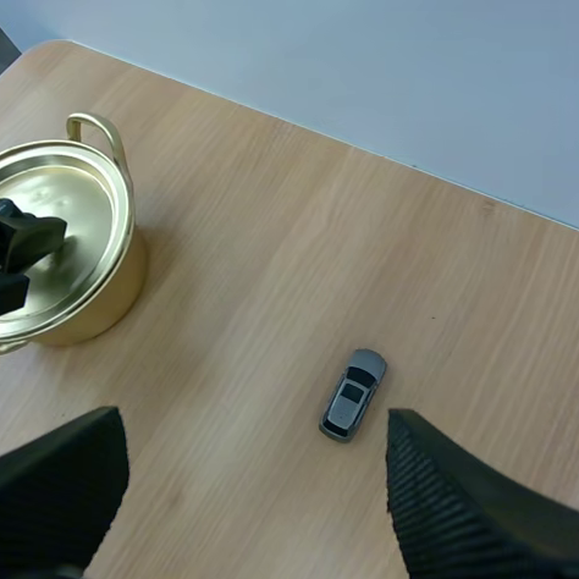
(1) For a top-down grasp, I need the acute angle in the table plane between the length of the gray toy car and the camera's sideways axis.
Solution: About 62°.
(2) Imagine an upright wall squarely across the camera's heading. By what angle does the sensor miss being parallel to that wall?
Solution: About 63°.
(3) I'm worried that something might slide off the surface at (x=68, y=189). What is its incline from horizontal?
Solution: About 10°.
